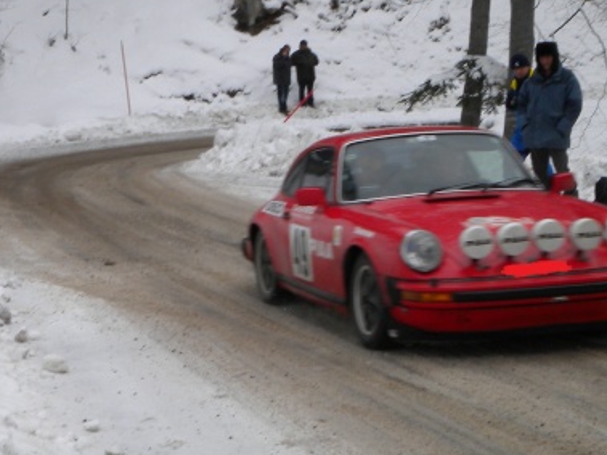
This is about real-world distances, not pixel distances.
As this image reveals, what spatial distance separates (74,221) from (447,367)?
8.28 m

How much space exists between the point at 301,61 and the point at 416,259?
89.5 feet

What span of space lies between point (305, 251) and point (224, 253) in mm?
3593

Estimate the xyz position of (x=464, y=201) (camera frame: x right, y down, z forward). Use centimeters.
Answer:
(108, -17, 788)

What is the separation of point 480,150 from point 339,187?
42.8 inches

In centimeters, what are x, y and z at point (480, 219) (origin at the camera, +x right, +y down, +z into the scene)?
(110, -5, 731)

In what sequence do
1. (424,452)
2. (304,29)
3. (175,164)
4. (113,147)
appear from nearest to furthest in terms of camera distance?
(424,452) → (175,164) → (113,147) → (304,29)

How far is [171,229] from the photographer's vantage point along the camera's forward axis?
13734 millimetres

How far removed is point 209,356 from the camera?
7.72 m

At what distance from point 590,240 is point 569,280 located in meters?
0.34

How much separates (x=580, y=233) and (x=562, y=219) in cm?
17

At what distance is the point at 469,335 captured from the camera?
7.12 m

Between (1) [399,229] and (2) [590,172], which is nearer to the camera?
(1) [399,229]

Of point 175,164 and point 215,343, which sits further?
point 175,164

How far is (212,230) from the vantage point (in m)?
13.5

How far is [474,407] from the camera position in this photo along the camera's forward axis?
20.2 ft

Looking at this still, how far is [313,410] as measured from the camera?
6304mm

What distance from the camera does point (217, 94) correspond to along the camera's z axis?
3593 cm

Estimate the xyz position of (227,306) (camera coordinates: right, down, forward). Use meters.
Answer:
(-0.61, 0.63, 9.37)

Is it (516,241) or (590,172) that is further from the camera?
(590,172)

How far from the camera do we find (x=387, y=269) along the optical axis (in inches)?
284

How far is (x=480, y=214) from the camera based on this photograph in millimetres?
7446

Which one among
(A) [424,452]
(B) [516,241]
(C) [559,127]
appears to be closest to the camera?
(A) [424,452]
